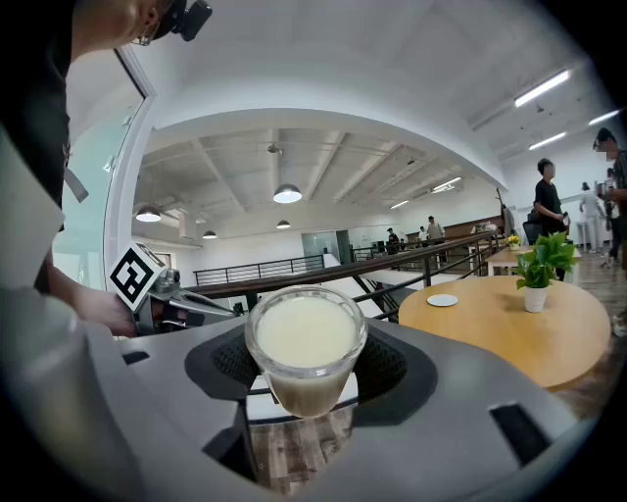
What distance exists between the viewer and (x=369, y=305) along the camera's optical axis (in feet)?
11.414

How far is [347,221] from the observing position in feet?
23.199

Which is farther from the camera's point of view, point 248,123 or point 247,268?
point 247,268

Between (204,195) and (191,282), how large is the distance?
408.5 centimetres

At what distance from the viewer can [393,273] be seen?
179.83 inches

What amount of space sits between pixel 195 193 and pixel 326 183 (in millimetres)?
4650

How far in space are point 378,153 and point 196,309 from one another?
4737mm

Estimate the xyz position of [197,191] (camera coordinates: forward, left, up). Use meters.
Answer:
(3.633, 3.388, 1.662)

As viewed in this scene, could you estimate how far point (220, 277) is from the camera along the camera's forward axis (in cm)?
600.1

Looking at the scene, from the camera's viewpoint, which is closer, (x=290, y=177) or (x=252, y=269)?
(x=290, y=177)

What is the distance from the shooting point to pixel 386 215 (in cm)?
715.8

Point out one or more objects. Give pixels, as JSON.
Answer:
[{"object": "cup", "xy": [305, 343]}]

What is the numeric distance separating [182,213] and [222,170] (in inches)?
57.85

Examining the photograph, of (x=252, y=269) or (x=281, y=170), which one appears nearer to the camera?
(x=281, y=170)

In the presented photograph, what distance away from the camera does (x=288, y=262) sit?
6640 millimetres

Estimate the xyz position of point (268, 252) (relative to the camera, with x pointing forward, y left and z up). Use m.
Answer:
(6.456, 1.881, -0.225)

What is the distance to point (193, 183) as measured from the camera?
3.223 metres

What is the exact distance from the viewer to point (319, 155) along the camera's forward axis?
12.388 feet
